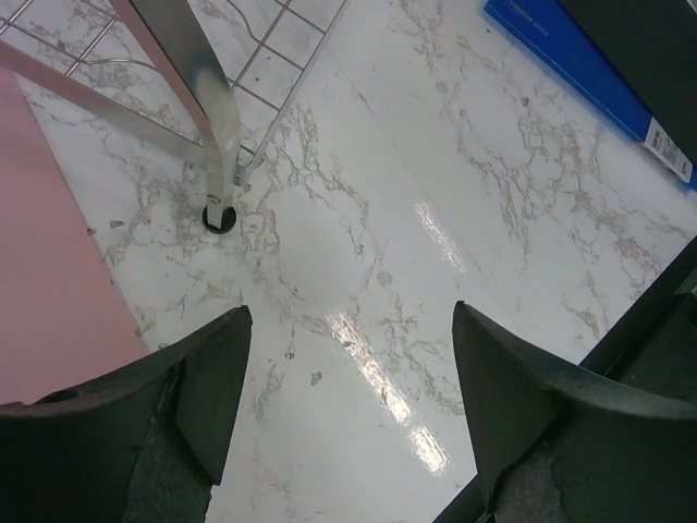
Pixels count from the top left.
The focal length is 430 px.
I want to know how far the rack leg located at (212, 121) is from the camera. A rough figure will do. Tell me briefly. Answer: From the viewpoint of this photo, the rack leg located at (212, 121) is 17cm away.
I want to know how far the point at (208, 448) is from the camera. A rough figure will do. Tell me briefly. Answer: From the viewpoint of this photo, the point at (208, 448) is 11cm away.
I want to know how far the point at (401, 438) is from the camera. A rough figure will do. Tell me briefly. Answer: From the viewpoint of this photo, the point at (401, 438) is 32cm away.
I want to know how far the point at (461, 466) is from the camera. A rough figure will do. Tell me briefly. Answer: From the viewpoint of this photo, the point at (461, 466) is 33cm away.
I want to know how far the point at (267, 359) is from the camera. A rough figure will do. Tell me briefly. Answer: From the viewpoint of this photo, the point at (267, 359) is 30cm away.
